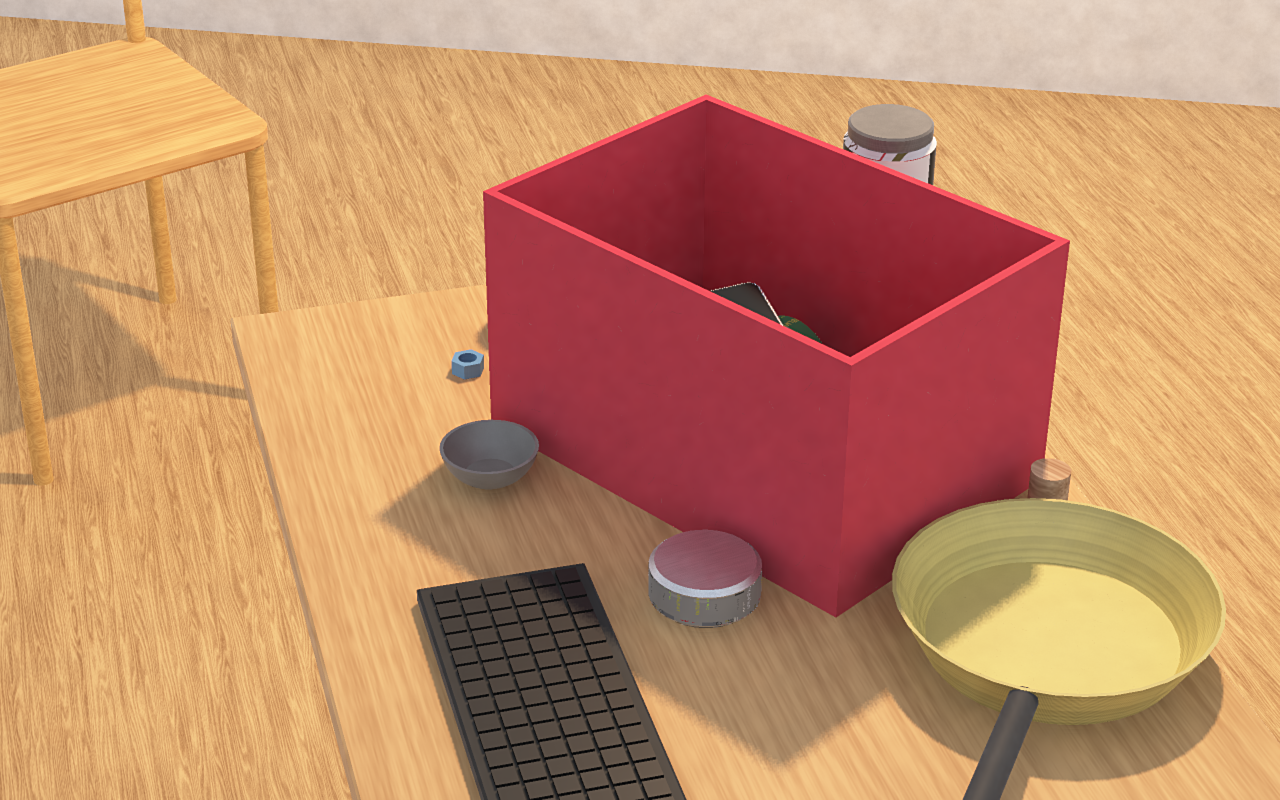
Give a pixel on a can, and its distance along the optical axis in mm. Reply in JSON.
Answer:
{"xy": [705, 578], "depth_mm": 1707}

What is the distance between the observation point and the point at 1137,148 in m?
4.297

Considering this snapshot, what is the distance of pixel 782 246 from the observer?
1985 millimetres

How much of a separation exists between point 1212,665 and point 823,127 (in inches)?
109.54

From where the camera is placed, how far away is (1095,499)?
331.7 centimetres

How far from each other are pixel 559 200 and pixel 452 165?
2364 mm

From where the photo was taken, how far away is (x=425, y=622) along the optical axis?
1.707 metres

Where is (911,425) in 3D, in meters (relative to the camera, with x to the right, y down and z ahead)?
(0.200, 0.019, 1.699)

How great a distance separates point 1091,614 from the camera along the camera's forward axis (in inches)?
67.85

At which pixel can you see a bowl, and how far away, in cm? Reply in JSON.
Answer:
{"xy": [489, 453], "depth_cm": 190.1}

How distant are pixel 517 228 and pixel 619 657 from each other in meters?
0.366

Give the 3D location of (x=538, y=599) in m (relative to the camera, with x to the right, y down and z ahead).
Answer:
(-0.076, 0.148, 1.720)

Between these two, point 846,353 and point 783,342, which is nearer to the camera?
point 783,342

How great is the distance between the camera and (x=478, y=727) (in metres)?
1.590

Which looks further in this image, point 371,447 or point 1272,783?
point 371,447

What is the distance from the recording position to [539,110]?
14.526 ft

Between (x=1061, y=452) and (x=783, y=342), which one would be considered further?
(x=1061, y=452)

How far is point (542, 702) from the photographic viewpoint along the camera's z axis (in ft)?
5.295

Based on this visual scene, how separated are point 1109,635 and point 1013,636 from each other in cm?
7.1
